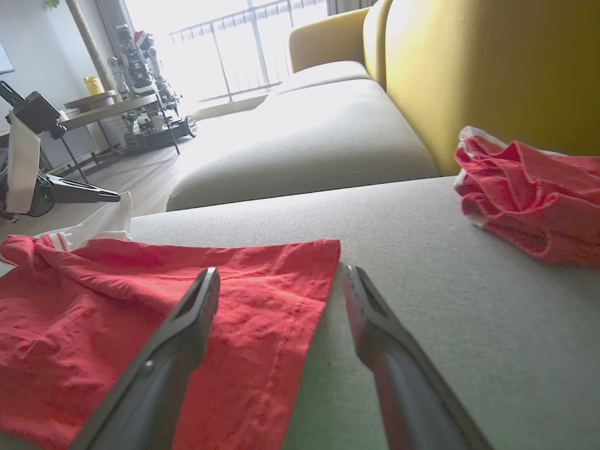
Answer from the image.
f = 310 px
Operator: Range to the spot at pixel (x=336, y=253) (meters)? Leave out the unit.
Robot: 0.256
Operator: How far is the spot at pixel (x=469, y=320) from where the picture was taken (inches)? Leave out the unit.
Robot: 7.7
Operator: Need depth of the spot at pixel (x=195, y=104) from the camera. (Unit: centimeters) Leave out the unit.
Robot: 406.2
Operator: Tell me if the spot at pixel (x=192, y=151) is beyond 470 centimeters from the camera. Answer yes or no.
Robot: No.
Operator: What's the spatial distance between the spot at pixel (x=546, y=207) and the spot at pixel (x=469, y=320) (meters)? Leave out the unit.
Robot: 0.086
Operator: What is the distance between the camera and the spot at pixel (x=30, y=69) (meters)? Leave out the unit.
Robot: 2.552
